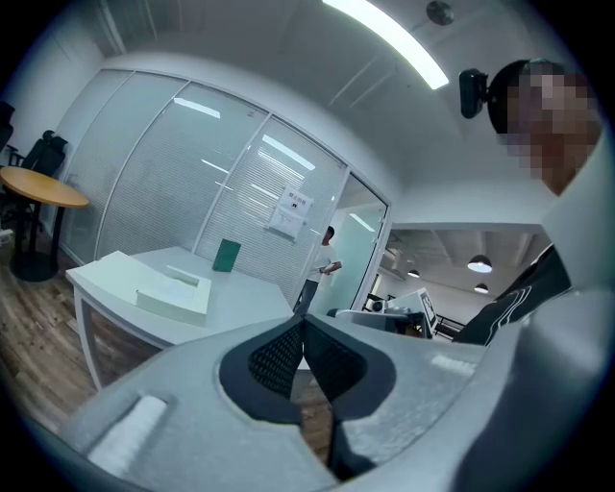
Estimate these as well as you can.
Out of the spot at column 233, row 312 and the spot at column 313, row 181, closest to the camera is the spot at column 233, row 312.
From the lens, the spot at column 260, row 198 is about 1.36m away.
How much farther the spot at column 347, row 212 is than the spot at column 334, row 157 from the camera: 0.28m.
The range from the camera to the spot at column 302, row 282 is 1.59m.
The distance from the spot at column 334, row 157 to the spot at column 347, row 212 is 0.76m.
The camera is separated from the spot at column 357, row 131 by 1.81m.
